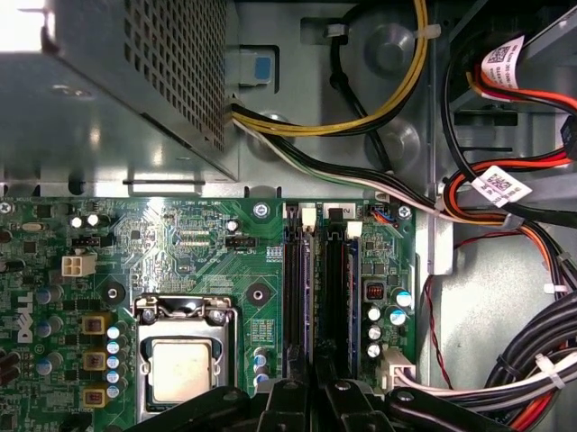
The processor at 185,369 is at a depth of 0.18 metres.
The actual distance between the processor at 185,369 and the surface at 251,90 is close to 0.15 metres.
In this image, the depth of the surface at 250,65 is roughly 0.19 metres.
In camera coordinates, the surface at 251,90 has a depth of 0.19 metres.
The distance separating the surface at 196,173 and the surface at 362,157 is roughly 0.09 metres.
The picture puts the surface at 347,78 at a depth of 0.19 metres.
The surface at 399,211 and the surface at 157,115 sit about 0.13 metres from each other.
